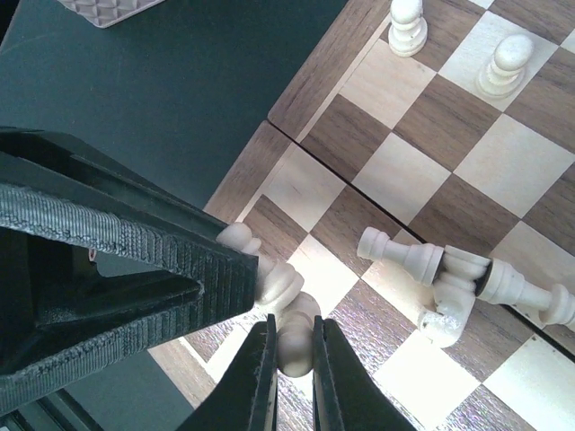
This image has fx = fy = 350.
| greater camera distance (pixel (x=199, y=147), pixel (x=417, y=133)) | Pixel (x=199, y=147). |
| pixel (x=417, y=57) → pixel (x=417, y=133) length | 3.3 centimetres. |
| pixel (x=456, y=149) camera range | 14.2 centimetres. |
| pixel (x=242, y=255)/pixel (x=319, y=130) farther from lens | Pixel (x=319, y=130). |
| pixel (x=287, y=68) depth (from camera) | 19.8 centimetres. |
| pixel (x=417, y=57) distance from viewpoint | 14.9 centimetres. |
